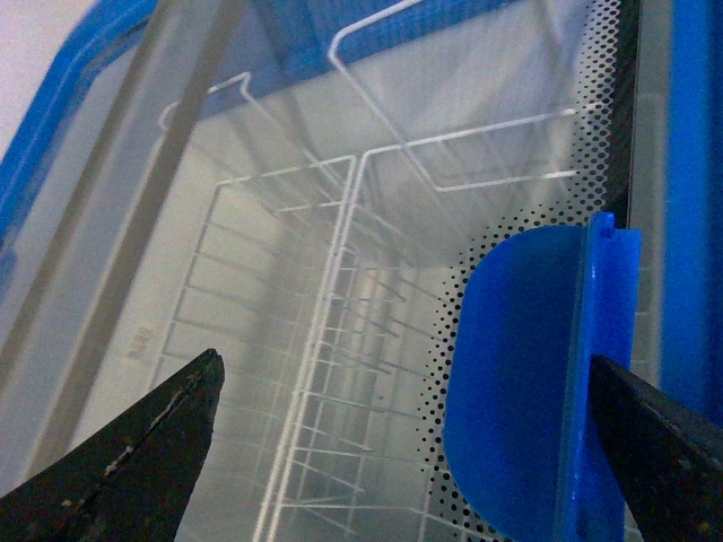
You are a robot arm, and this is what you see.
Would point 397,133 be farther from the viewpoint than point 228,164? no
I'd like to know the distance between point 264,107 and point 228,164. roughly 13.5 cm
What depth does the camera see point 37,148 at? roughly 44.3 cm
So is point 264,107 further from the camera than 78 cm, would you say? no
Is point 381,68 nearer the camera than point 534,470 is? no
How far away does point 296,94 sit from the point where this was shot? roughly 38.5 cm
